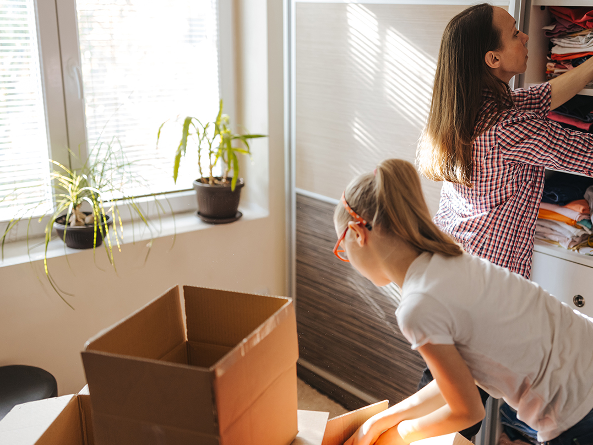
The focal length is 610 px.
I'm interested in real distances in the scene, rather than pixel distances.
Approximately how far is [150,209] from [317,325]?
849mm

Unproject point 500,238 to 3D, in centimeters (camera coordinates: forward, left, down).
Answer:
(157, -54, 4)

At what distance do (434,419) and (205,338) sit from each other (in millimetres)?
428

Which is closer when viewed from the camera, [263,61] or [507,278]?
[507,278]

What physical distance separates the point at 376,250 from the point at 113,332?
46cm

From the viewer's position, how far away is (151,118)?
97.4 inches

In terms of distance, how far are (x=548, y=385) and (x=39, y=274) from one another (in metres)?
1.66

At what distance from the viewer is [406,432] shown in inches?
42.6

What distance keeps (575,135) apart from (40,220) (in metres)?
1.68

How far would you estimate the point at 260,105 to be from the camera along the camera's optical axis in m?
2.53

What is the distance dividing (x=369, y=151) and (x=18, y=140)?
4.04 ft

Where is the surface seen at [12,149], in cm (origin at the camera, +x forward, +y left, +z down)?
(219, 99, -25)

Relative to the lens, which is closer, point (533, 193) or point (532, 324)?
point (532, 324)

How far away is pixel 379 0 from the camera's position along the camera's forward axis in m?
2.05

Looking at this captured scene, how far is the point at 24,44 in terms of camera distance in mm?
2150

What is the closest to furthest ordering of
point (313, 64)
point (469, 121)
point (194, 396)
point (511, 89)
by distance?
point (194, 396), point (469, 121), point (511, 89), point (313, 64)

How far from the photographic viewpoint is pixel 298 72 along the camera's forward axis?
2.41 meters

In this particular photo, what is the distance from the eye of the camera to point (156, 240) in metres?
2.31

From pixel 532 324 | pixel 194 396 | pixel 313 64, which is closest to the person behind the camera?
pixel 194 396

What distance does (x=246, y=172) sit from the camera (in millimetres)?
2687

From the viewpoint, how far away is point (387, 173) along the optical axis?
1.04m

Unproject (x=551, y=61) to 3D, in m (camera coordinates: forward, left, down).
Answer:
(1.81, -0.78, -0.49)

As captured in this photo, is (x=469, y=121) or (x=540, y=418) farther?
(x=469, y=121)
